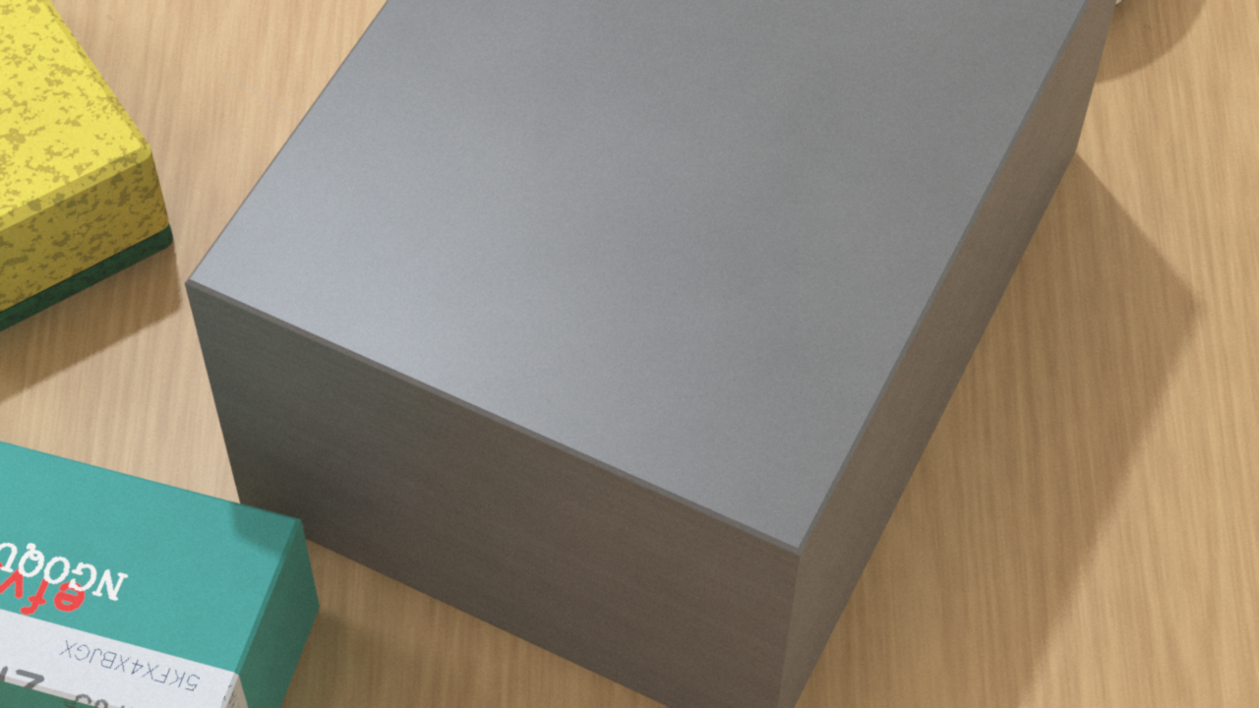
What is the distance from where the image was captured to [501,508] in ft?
1.553

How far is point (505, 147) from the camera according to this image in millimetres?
476

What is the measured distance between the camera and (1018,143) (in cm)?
48.3

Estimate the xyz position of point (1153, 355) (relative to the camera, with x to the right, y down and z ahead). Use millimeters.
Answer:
(116, 0, 558)

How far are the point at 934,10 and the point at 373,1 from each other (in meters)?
0.167

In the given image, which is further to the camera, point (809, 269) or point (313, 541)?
point (313, 541)

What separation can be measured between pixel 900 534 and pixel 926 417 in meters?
0.028

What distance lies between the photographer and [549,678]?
515 millimetres

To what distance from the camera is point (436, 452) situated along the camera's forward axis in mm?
467

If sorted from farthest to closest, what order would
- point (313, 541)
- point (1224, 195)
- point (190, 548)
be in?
point (1224, 195) > point (313, 541) > point (190, 548)

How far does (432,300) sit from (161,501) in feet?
0.245

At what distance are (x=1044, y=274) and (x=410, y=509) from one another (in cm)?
16.3

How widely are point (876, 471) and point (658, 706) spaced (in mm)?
71

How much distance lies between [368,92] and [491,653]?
0.119 meters

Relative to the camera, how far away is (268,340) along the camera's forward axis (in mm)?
463

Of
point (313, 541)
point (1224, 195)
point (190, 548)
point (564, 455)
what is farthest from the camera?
point (1224, 195)

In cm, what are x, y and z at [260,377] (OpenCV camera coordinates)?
(-7.0, 0.4, 47.7)

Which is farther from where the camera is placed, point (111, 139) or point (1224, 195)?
point (1224, 195)

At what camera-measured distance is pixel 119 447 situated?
54.2cm

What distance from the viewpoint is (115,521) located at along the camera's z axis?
488 millimetres

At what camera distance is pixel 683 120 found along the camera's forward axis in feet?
1.575

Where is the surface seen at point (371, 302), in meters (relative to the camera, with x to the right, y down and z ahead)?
(-0.047, -0.009, 0.458)
